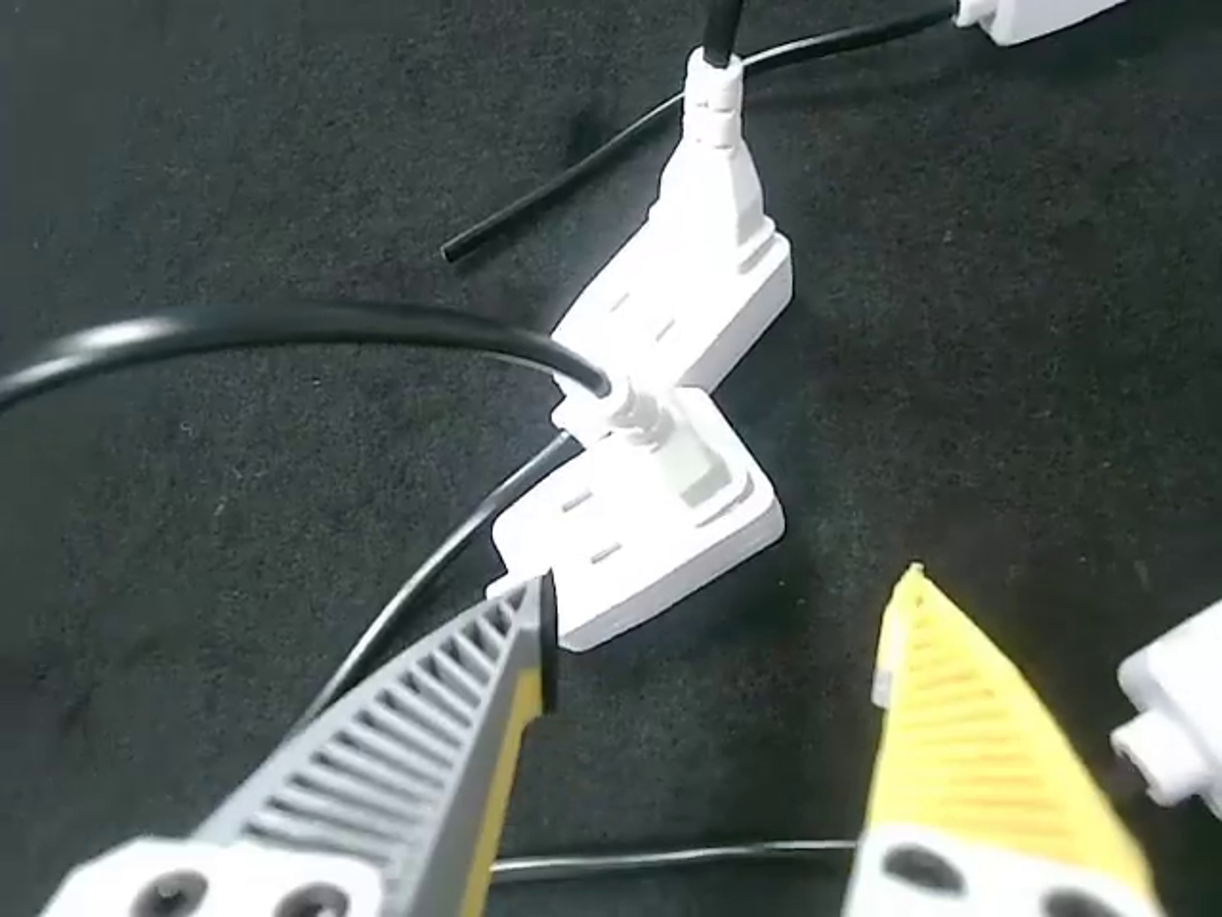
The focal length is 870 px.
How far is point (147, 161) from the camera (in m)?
0.253
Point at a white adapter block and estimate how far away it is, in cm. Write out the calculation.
Pixel: (631, 535)
Edge pixels: (578, 457), (671, 604)
Span in pixels = √((671 − 578)² + (604 − 457)²) = 174 px
Real span ≈ 3.1 cm
Distance = focal length × real span ÷ span in pixels = 870 × 3.1 ÷ 174 = 15.5 cm
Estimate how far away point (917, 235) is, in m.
0.182
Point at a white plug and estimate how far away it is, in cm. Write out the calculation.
Pixel: (1169, 679)
Edge pixels: (1166, 635), (1166, 805)
Span in pixels = 805 − 635 = 170 px
Real span ≈ 2.5 cm
Distance = focal length × real span ÷ span in pixels = 870 × 2.5 ÷ 170 = 12.8 cm
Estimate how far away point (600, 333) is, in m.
0.163
